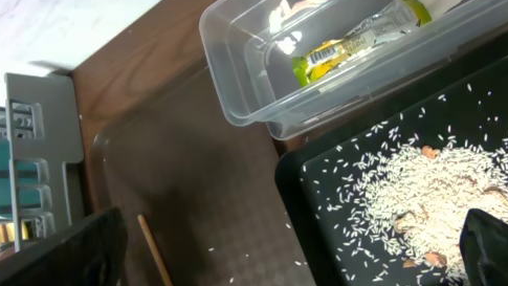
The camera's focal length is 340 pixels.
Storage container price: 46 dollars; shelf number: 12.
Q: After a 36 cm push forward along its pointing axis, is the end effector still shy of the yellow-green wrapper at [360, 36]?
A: No.
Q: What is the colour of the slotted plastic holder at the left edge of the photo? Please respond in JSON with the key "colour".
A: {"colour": "grey"}
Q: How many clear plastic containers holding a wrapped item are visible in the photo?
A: One container
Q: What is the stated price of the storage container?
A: 46 dollars
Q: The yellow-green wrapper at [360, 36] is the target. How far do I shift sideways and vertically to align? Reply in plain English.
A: 6.6 cm to the right and 0.5 cm up in the end effector's frame.
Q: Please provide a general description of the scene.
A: The photo shows a brown surface with a transparent plastic container holding a yellow and green wrapped item. To the right, a black tray holds many pale, rice-like grains and a few brownish pieces. A grey plastic holder with slots is at the left, and dark gripper parts appear at the lower edges.
